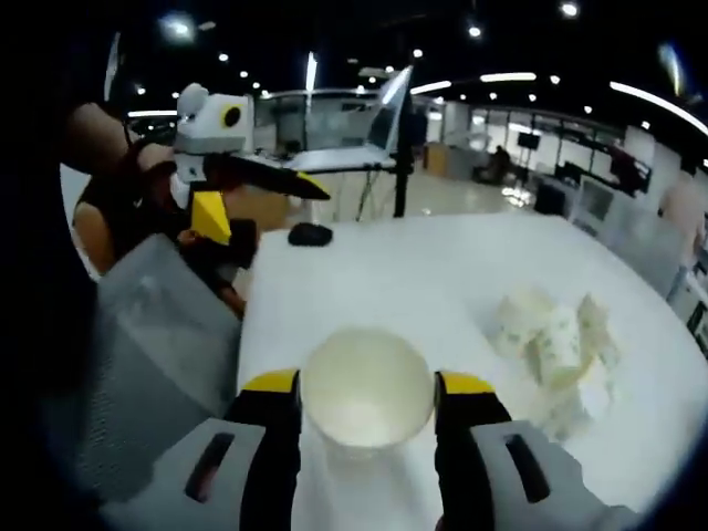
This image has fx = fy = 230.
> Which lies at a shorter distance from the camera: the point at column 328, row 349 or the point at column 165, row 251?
point at column 328, row 349
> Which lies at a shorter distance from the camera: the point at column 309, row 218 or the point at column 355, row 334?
point at column 355, row 334
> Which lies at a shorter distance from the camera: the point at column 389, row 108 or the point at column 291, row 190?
point at column 291, row 190
